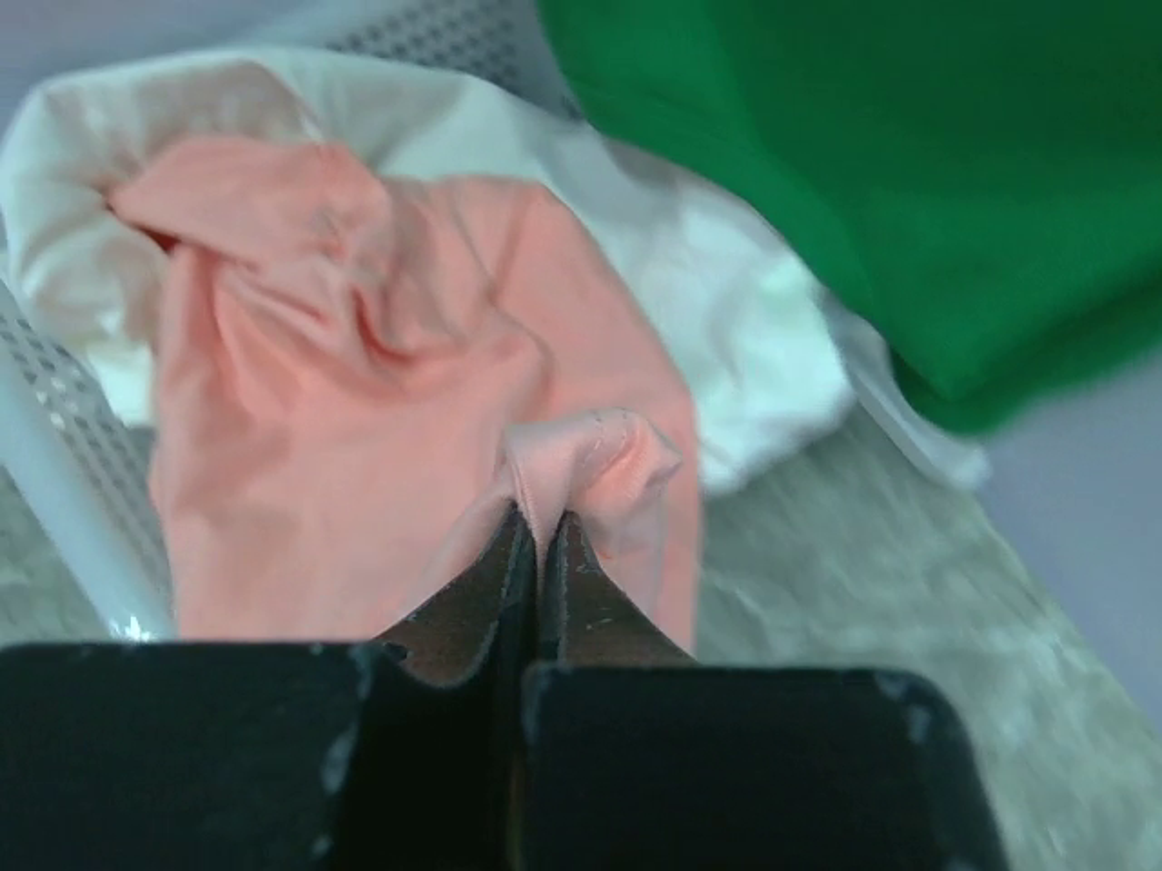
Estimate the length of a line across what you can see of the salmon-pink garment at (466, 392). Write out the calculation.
Real span ≈ 22.5 cm
Edge pixels: (157, 387), (688, 397)
Span in pixels = sqrt((688 - 157)^2 + (397 - 387)^2) = 531 px
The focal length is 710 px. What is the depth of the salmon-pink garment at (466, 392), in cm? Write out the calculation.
Distance from the camera = focal length * real span / span in pixels = 710 * 22.5 / 531 = 30.1 cm
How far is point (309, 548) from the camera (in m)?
0.292
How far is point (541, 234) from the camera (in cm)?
35.8
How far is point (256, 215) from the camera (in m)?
0.283
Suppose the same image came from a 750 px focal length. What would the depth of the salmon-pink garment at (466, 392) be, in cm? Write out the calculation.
Distance from the camera = focal length * real span / span in pixels = 750 * 22.5 / 531 = 31.8 cm
